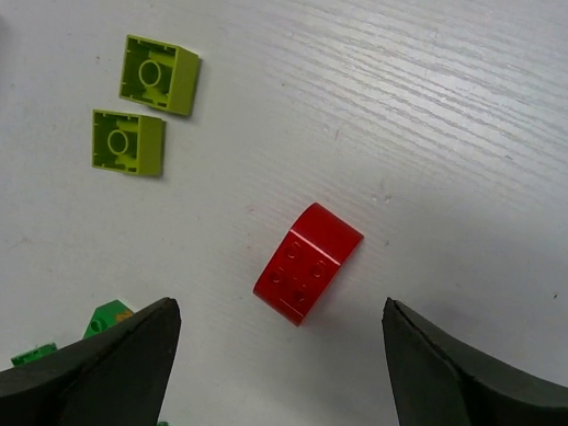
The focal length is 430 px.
From the binned red lego located at 321,241 to the green brick located at 160,71 it is 11.9 cm.
For the binned red lego located at 321,241, the width is 3.1 cm.
The physical length of the binned red lego located at 321,241 comes to roughly 5.8 cm.
